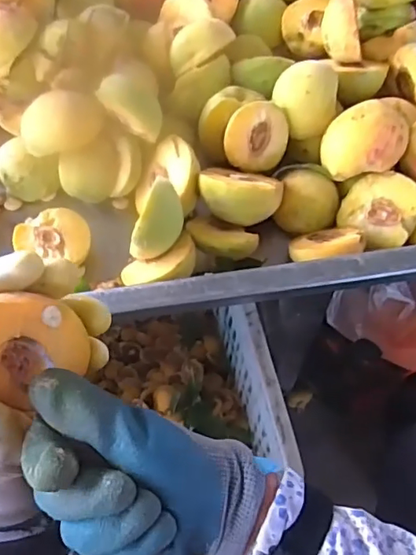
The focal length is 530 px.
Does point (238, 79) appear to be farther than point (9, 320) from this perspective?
Yes

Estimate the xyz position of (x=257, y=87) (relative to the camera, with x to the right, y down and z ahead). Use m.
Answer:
(0.043, -0.164, 0.493)

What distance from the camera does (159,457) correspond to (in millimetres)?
268

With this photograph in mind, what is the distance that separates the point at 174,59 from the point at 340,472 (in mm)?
574

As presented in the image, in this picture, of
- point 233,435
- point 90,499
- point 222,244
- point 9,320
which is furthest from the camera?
point 233,435

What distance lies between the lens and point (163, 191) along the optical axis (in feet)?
1.286

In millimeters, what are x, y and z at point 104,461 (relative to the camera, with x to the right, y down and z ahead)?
(-54, 97, 269)

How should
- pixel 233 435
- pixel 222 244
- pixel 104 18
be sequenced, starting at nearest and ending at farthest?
1. pixel 222 244
2. pixel 104 18
3. pixel 233 435

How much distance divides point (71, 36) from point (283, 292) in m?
0.277

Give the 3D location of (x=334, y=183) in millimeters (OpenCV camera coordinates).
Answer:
(105, -77, 464)

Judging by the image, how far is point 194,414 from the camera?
62.4cm

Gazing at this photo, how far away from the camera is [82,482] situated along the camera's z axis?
259 millimetres

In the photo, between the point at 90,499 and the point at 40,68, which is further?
the point at 40,68

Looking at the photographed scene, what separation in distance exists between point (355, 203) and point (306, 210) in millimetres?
40

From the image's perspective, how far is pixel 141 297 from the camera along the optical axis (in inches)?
15.14

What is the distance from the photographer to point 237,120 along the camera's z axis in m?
0.447

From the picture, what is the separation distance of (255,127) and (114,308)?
19.2 centimetres

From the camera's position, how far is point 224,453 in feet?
0.951

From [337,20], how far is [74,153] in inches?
10.03

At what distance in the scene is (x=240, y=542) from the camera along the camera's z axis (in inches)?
10.99

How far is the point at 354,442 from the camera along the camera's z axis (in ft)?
2.476

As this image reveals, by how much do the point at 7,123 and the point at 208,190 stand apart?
21.1cm
